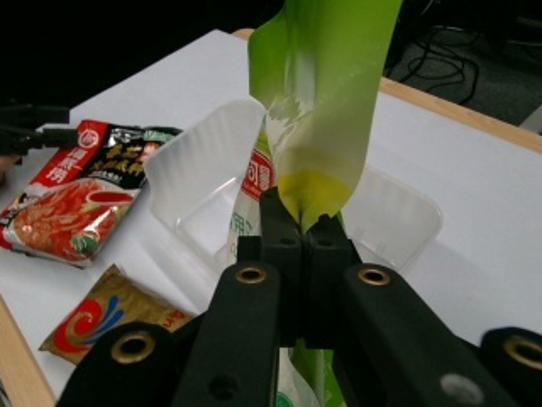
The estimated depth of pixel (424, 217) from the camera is 274mm.
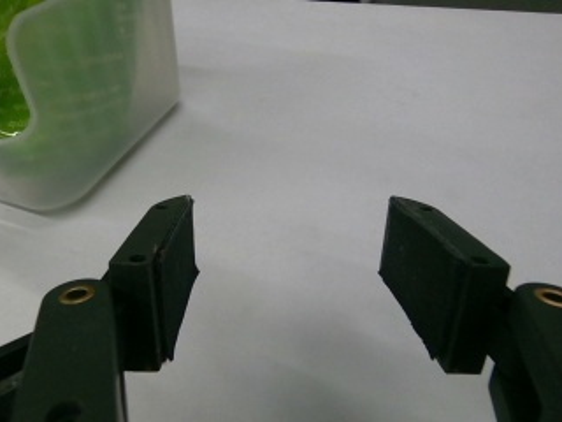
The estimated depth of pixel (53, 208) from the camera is 190mm.
